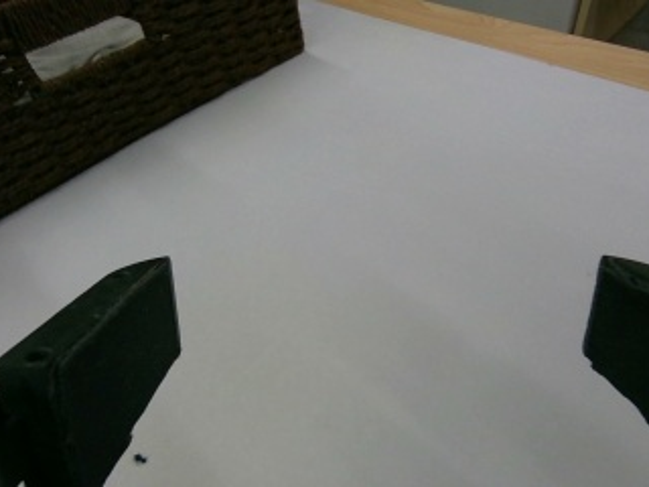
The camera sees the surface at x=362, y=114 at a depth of 35.5 centimetres.
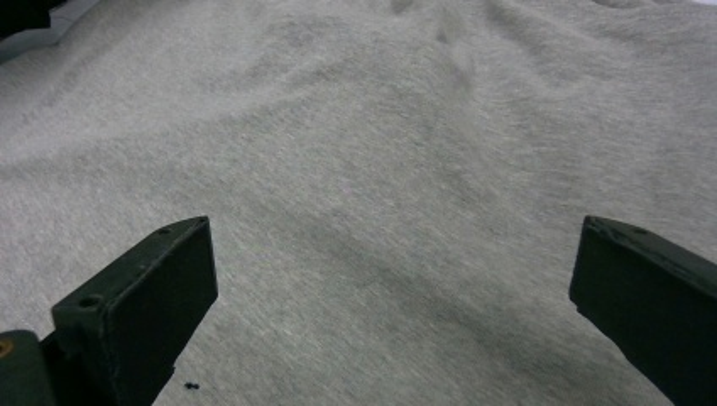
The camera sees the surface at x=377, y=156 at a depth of 17.8 centimetres.
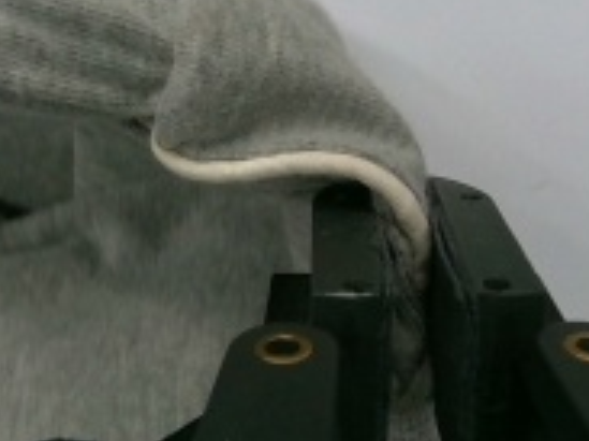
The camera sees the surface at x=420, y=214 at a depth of 9.3 centimetres.
